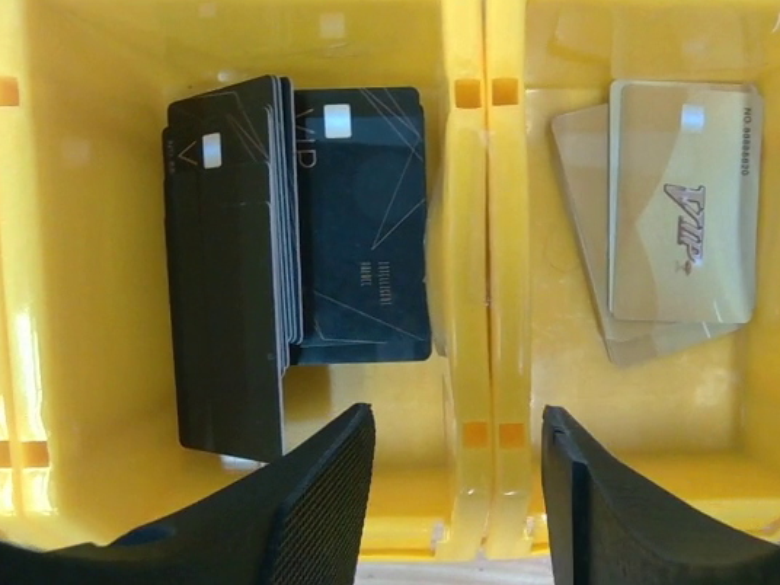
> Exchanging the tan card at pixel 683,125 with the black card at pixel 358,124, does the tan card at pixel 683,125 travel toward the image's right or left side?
left
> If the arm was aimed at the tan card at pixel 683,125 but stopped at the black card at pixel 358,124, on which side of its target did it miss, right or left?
left
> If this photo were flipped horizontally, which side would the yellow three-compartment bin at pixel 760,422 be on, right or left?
left
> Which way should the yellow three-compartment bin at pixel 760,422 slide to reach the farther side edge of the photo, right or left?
left
